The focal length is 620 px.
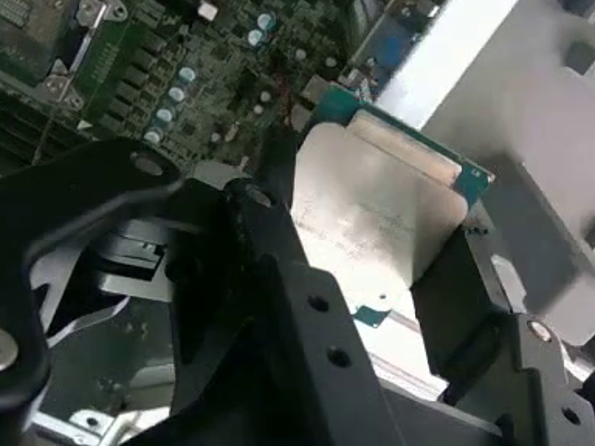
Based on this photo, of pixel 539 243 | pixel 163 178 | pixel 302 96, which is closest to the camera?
pixel 163 178

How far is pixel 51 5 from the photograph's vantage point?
0.316m

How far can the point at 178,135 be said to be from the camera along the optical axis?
0.348m

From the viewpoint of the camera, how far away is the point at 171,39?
0.324 meters

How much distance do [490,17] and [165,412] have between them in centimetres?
18.5

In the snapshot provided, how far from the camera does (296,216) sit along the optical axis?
14.3 centimetres

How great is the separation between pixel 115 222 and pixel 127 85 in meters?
0.253

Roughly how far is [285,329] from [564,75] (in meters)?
0.312

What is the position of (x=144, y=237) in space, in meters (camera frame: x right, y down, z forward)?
(-0.025, 0.003, 0.104)

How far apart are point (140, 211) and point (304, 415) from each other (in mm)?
47

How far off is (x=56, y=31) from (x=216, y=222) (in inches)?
10.14

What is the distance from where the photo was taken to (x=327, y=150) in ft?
0.445

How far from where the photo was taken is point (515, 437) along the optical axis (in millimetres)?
89

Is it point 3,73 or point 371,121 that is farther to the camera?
point 3,73

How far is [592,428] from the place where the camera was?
9.0 cm

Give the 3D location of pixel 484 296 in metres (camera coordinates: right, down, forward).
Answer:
(0.039, 0.015, 0.125)

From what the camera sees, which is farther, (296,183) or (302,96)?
(302,96)

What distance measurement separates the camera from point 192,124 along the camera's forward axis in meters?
0.344

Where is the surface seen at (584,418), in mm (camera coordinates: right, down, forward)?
(44, 30, 91)

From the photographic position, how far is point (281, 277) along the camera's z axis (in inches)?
3.46

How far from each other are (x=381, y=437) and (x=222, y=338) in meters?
0.035

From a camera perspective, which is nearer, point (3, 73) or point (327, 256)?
point (327, 256)

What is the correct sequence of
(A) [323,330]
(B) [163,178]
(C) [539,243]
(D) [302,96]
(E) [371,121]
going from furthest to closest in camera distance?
(D) [302,96], (C) [539,243], (E) [371,121], (B) [163,178], (A) [323,330]
